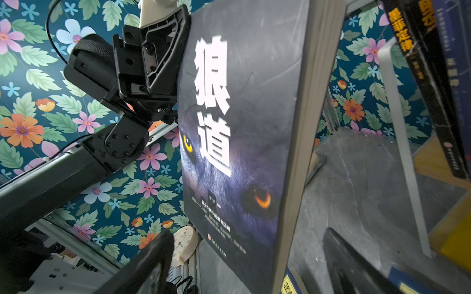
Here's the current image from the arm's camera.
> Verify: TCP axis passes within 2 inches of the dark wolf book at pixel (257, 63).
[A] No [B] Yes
[A]
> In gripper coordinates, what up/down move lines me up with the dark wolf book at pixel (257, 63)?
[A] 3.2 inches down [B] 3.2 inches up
[B]
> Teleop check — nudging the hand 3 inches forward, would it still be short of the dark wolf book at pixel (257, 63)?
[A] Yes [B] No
[B]
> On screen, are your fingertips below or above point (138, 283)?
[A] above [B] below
[A]
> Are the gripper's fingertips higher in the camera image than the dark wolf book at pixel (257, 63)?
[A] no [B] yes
[A]
